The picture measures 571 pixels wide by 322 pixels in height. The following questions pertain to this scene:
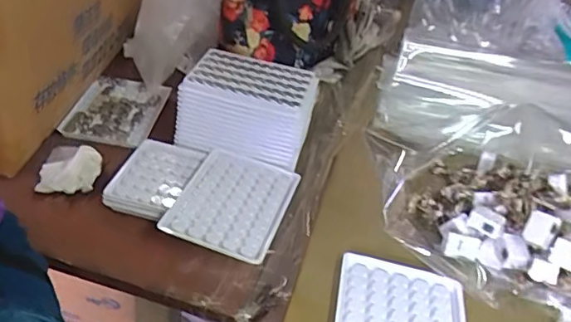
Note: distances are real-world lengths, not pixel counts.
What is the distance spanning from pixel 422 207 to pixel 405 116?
0.200 metres

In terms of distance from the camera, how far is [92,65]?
630 millimetres

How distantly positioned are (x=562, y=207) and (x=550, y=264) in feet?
0.196

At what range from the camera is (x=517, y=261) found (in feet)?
1.376

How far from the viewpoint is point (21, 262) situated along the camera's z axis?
0.345 meters

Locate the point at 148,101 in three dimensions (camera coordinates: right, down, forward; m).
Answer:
(-0.160, -0.069, 0.628)

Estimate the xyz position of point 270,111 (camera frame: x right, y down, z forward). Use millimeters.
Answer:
(-15, -48, 527)

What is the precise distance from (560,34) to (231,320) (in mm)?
730

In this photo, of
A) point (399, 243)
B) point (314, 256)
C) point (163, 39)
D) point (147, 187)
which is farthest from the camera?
point (163, 39)

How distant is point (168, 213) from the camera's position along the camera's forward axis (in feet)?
1.563

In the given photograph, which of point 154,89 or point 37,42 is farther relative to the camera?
point 154,89

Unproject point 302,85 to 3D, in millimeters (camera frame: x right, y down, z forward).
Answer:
(18, -79, 564)

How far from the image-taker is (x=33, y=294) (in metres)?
0.324

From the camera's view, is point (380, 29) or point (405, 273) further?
point (380, 29)

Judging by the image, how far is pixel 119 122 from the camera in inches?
23.43

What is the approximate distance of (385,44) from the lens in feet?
2.654

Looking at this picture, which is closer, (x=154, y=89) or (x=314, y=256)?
(x=314, y=256)

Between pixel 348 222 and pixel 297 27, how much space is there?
306 millimetres

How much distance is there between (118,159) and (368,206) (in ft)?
0.881

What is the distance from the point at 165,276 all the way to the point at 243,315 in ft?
0.237

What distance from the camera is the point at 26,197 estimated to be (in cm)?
49.2

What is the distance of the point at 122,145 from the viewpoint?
0.567m

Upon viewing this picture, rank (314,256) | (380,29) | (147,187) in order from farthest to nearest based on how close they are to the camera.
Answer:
(380,29), (147,187), (314,256)
